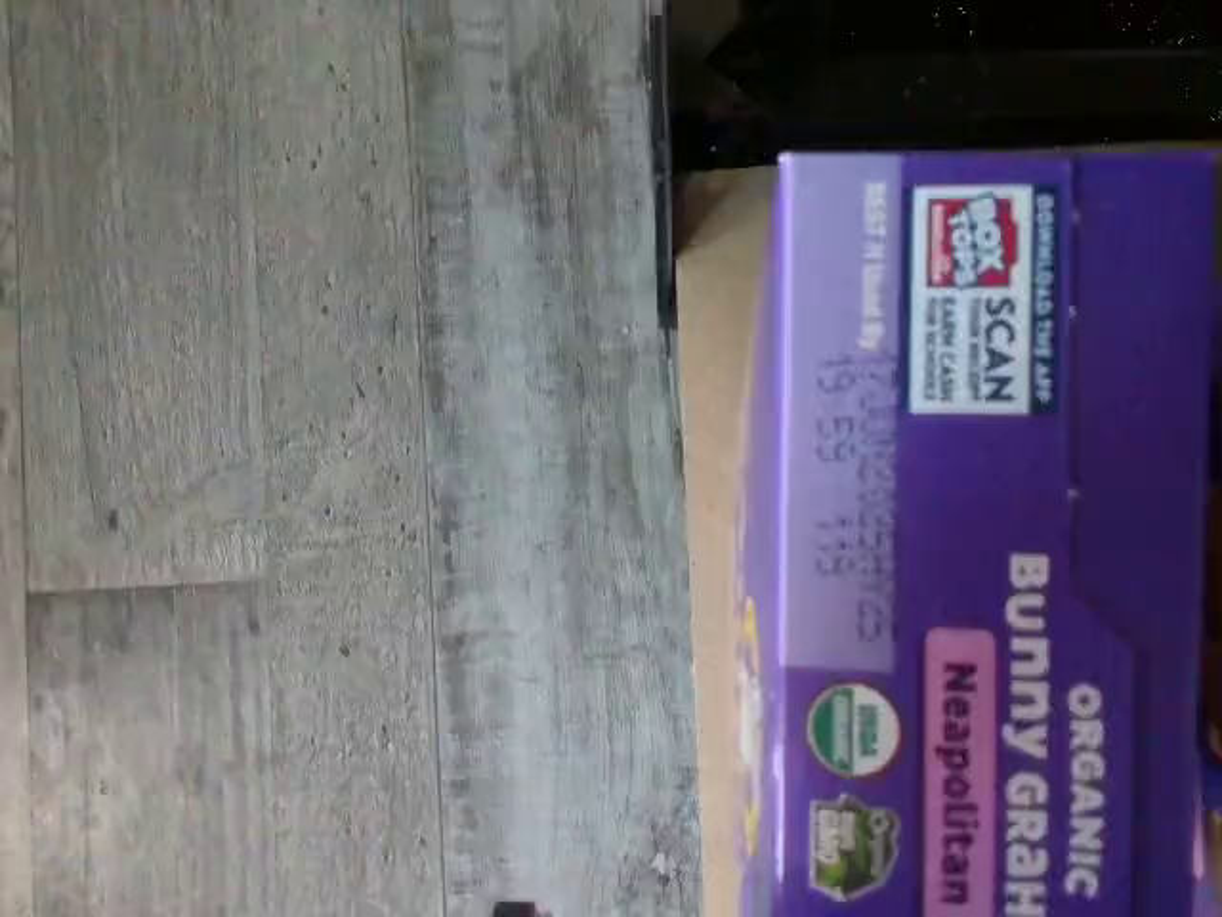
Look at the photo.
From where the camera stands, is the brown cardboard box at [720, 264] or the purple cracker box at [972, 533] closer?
the purple cracker box
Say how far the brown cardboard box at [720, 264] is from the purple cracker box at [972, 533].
8.6 inches
